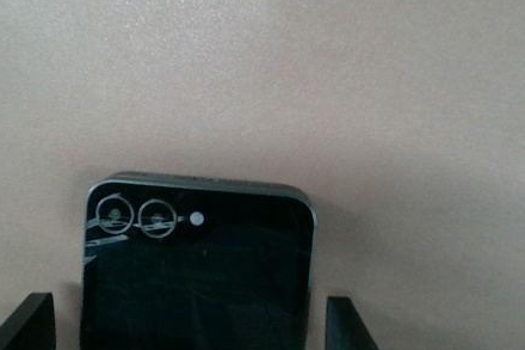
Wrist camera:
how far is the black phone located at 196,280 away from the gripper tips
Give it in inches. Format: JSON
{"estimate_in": 1.0}
